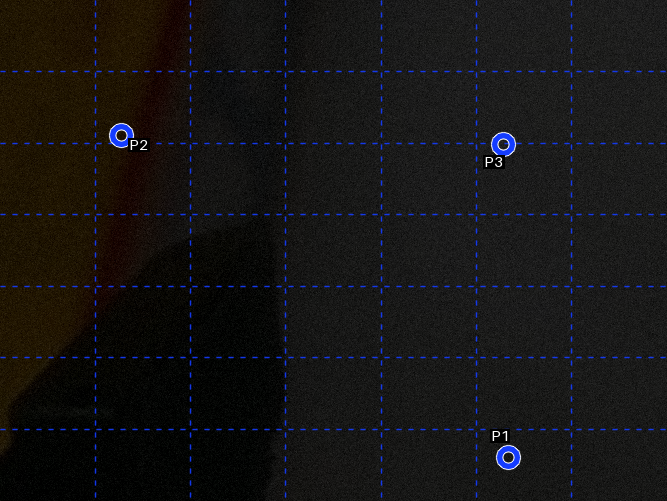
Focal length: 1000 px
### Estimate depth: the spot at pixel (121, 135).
around 15.9 cm

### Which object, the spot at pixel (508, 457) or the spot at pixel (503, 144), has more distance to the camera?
the spot at pixel (503, 144)

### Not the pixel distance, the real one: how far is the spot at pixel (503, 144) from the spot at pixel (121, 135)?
around 8.3 cm

